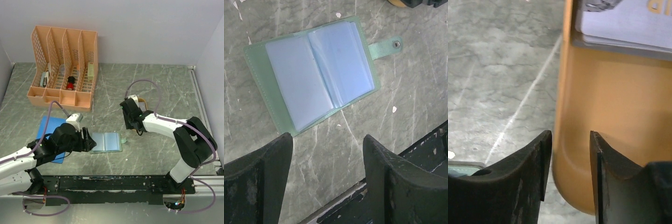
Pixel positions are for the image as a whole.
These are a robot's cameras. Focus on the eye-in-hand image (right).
How far ahead of the fingertips, along the gripper's axis, is the credit cards at (652, 23) (inches)?
=> 1.2 inches
quick check: the mustard tray at (638, 103) left or right of the tool tip
=> right
Give the horizontal offset in the image from the fingertips to the credit cards at (652, 23). Measure in inches.
=> 1.9 inches right
Going 0.43 inches along the direction the fingers point: short of the mustard tray at (638, 103) still? Answer yes or no.
=> yes
